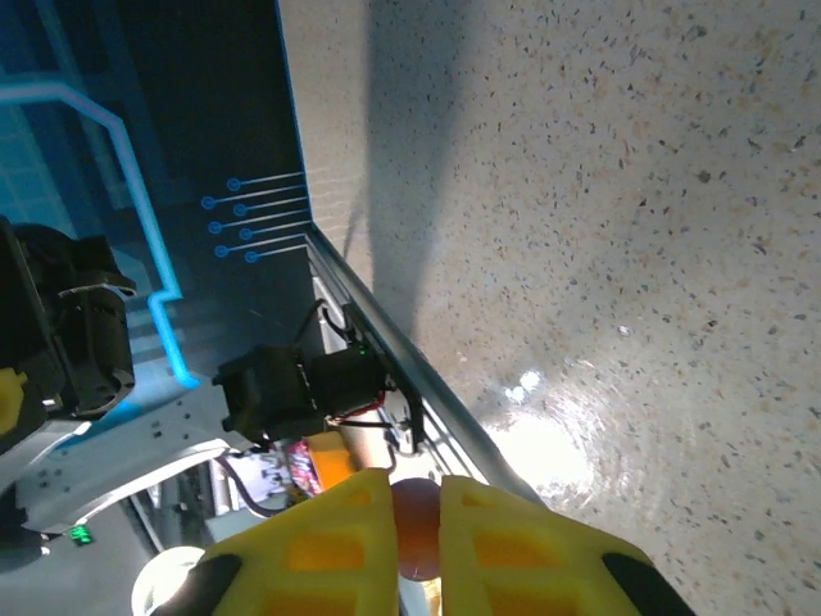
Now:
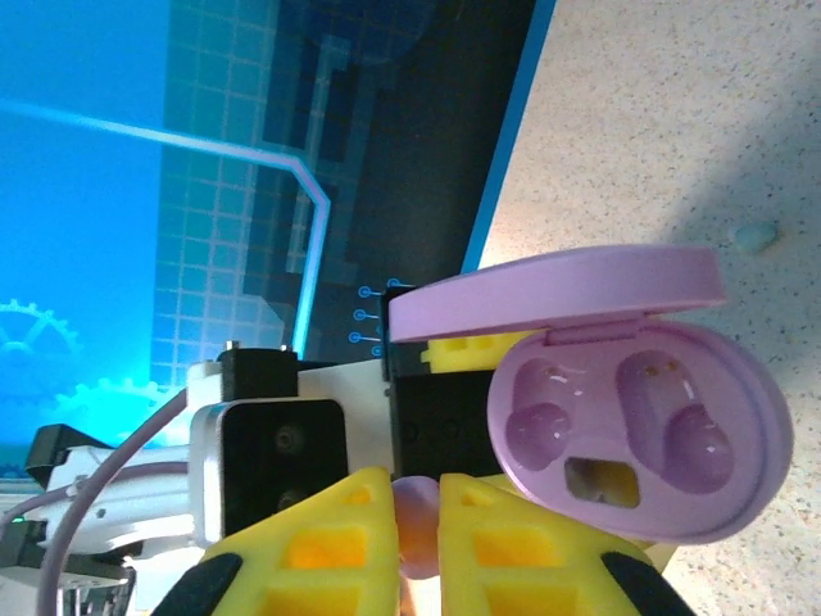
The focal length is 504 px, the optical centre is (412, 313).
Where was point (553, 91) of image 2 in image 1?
out of view
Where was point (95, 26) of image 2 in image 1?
out of view
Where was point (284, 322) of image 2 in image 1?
[141, 261]
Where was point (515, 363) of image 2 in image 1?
out of view
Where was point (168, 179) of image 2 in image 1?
out of view
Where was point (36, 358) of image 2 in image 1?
out of view
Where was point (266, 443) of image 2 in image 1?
moved
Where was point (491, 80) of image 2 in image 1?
out of view
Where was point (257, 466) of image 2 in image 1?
moved
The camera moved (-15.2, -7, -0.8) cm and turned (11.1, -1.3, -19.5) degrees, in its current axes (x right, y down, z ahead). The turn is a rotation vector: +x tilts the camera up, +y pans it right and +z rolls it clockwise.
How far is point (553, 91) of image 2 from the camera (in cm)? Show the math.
Same point in image 1: out of view, so can't triangulate
Depth by eye ≈ 54.3 cm
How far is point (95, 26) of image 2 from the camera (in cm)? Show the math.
Same point in image 1: out of view, so can't triangulate
Depth by eye ≈ 53.1 cm
